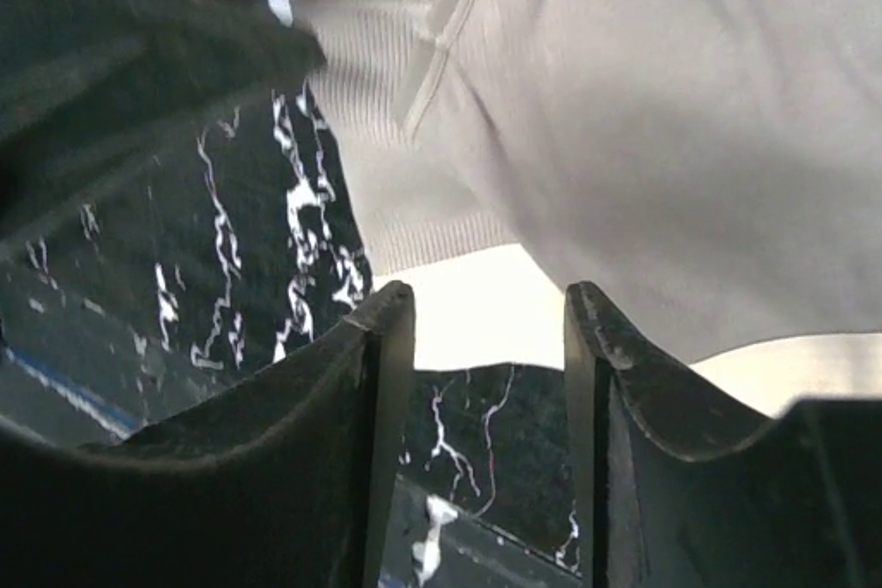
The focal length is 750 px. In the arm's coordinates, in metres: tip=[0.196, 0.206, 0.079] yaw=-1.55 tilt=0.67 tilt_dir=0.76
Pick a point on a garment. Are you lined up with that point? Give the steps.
Garment: pixel (642, 86)
Going straight down, the gripper lands at: (585, 207)
Error right in the image ~ 0.014 m
Error up in the image ~ 0.033 m
Image right, in the arm's axes = (cos(yaw), sin(yaw)) = (cos(-1.55), sin(-1.55)) = (0.021, -1.000)
Image up, in the arm's axes = (-sin(yaw), cos(yaw)) = (1.000, 0.021)
Move = error right * image right + error up * image up = 0.014 * (0.021, -1.000) + 0.033 * (1.000, 0.021) = (0.033, -0.013) m
Goal = tip + move = (0.196, 0.206) + (0.033, -0.013) = (0.229, 0.193) m
Length of the move = sqrt(0.033**2 + (-0.013)**2) = 0.035 m
Lined up (within 0.02 m)? 0.035 >= 0.02, so no
